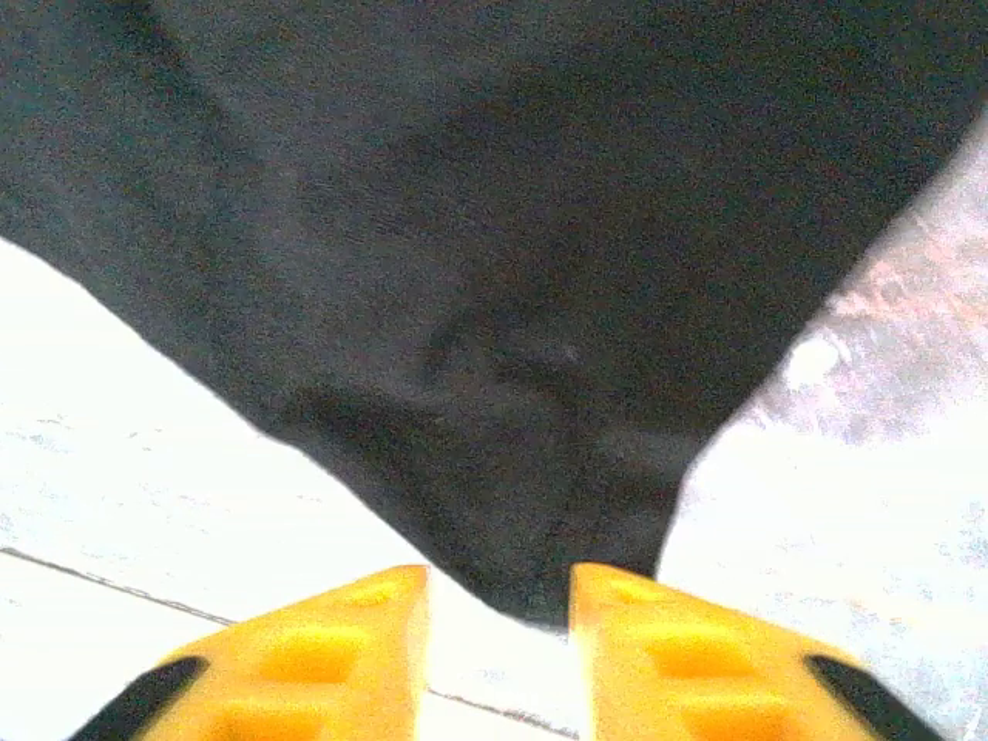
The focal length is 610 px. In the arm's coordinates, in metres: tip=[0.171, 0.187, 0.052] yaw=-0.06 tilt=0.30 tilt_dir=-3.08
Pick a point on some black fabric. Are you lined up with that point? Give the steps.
Black fabric: at (488, 253)
Spot straight below the gripper: (556, 454)
Offset right in the image ≈ -0.014 m
Offset up in the image ≈ 0.041 m
Image right, in the arm's axes = (cos(yaw), sin(yaw)) = (cos(-0.06), sin(-0.06)) = (0.998, -0.060)
Image up, in the arm's axes = (-sin(yaw), cos(yaw)) = (0.060, 0.998)
Move = offset right · image right + offset up · image up = -0.014 · (0.998, -0.060) + 0.041 · (0.060, 0.998) = (-0.012, 0.042) m
Goal = tip + move = (0.171, 0.187) + (-0.012, 0.042) = (0.159, 0.229) m
Length of the move = √((-0.012)² + 0.042²) = 0.044 m
Lined up (within 0.02 m)? 0.044 ≥ 0.02, so no
